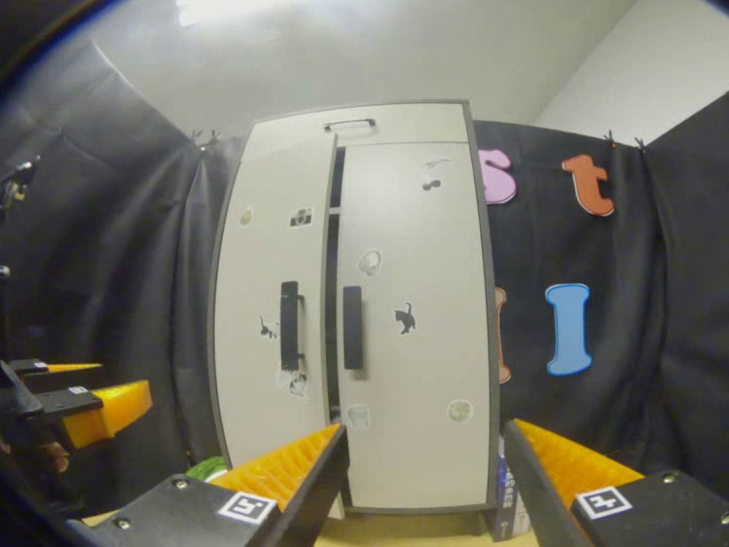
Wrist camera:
Let me know the depth of the spot at pixel column 286, row 414. (Unit: centimeters) No need to be exact. -> That's 46 cm.
Depth-wise, which is further back, the spot at pixel column 317, row 329 or the spot at pixel column 615, row 100? -> The spot at pixel column 615, row 100, I'd say.
What's the straight distance from the spot at pixel column 317, row 329 over to the spot at pixel column 363, row 524 in centimeters? No need to be exact. -> They're about 53 cm apart.
